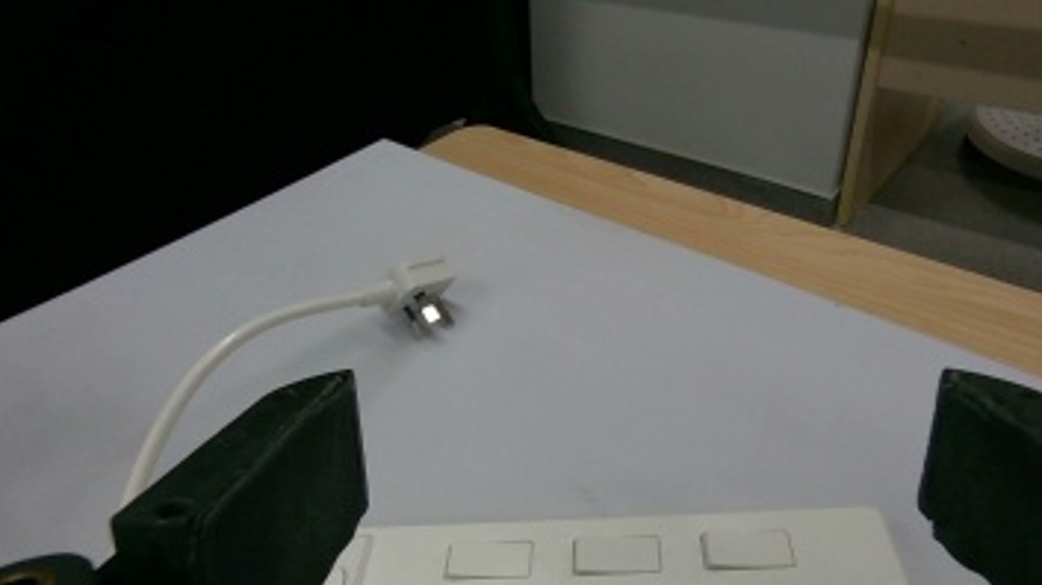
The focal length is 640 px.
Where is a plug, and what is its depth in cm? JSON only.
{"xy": [420, 279], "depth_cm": 33.4}
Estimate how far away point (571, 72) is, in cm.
171.4
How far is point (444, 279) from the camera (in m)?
0.342
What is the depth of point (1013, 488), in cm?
7.8
